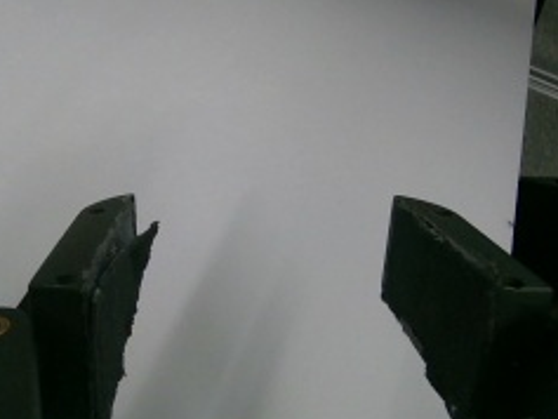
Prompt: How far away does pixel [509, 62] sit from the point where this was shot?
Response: roughly 11.7in

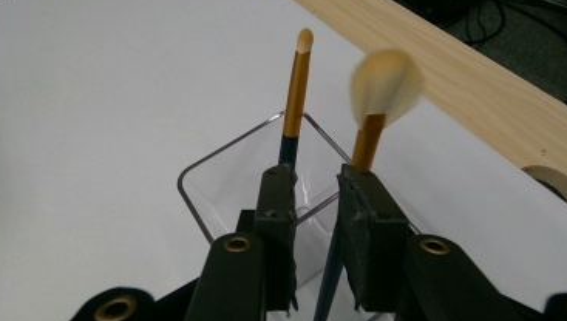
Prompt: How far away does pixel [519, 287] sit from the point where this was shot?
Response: roughly 7.6in

